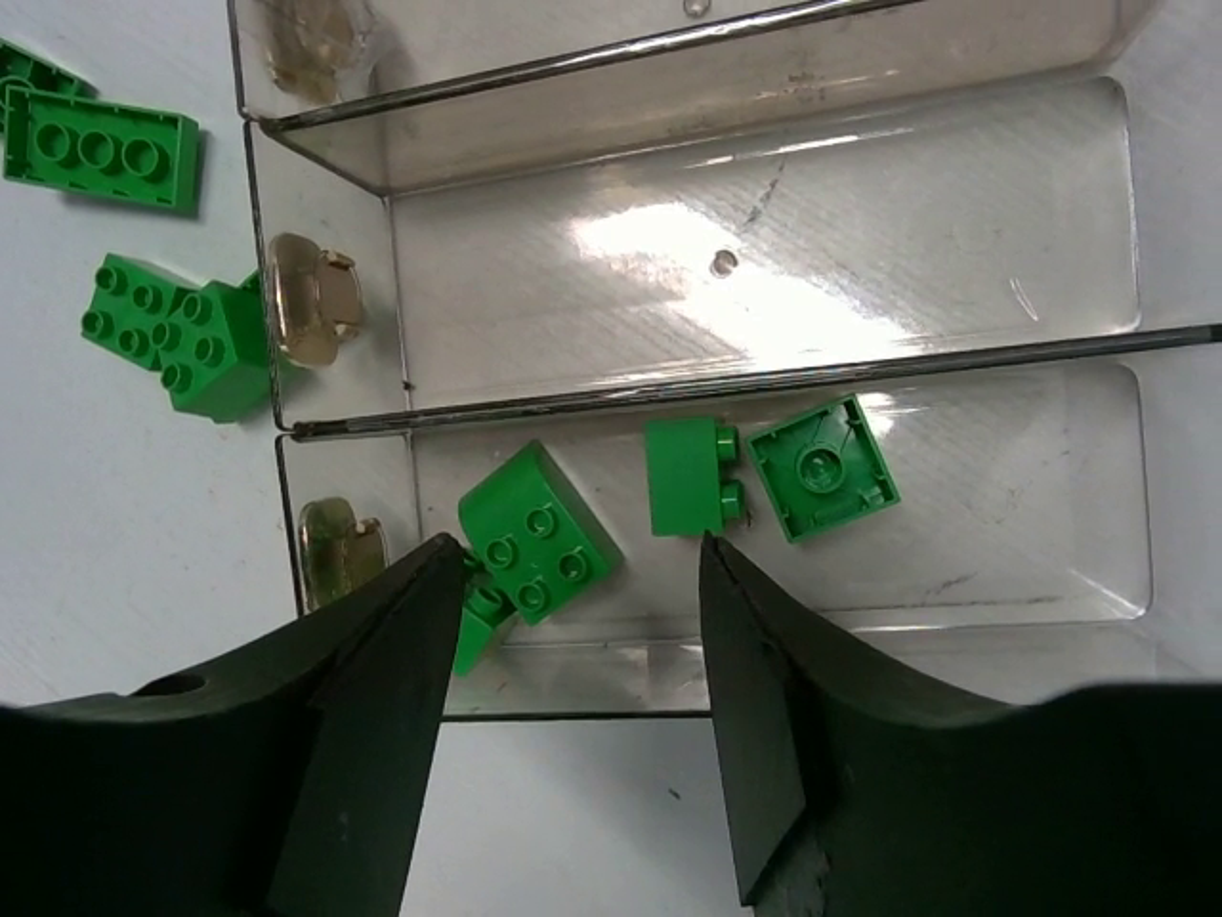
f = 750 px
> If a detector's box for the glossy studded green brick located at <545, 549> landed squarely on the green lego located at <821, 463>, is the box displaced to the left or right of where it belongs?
right
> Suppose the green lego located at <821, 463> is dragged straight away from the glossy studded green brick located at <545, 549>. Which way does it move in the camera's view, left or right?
right
